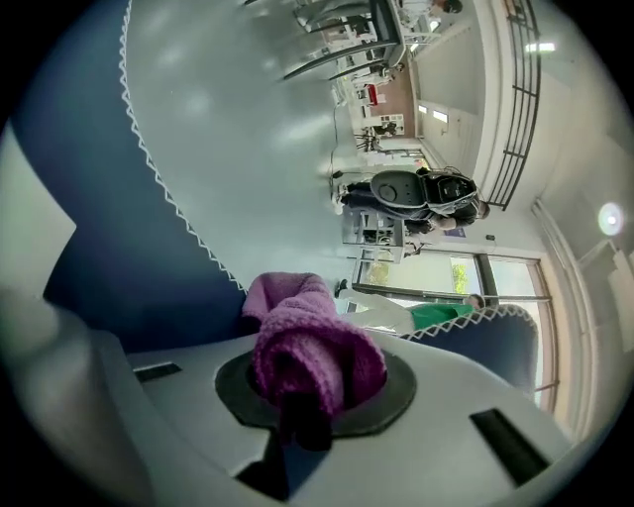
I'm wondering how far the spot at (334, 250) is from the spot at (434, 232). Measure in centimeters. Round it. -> 213
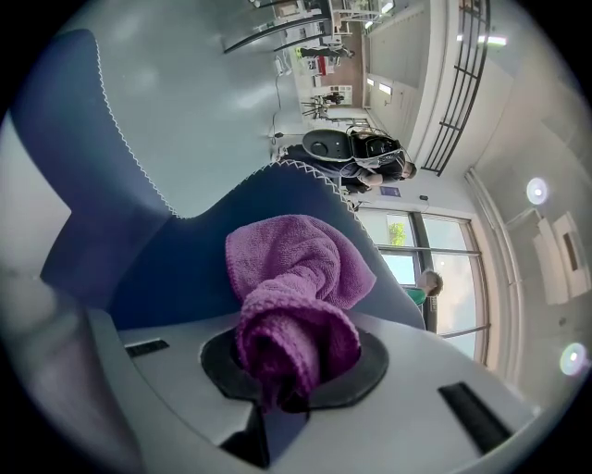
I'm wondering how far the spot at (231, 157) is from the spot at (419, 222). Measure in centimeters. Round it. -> 367
